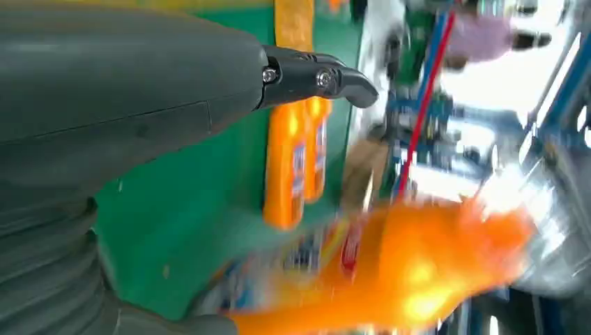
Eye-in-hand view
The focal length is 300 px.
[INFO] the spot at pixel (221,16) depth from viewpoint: 35.9 cm
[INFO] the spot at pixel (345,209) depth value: 106.2 cm
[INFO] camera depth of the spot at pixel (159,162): 34.4 cm
